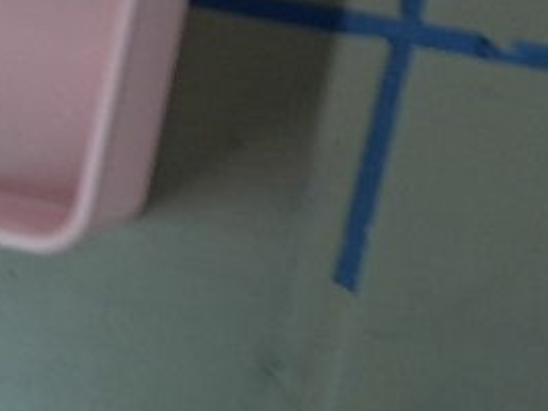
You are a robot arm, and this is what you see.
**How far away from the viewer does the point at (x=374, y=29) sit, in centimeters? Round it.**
~38 cm.

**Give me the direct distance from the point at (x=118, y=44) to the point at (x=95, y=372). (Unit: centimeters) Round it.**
~16 cm.

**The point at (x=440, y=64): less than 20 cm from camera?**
Nope.

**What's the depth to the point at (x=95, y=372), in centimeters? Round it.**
~38 cm.

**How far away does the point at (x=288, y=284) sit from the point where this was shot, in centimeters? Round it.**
~38 cm.

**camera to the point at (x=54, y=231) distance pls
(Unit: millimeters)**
~284 mm.

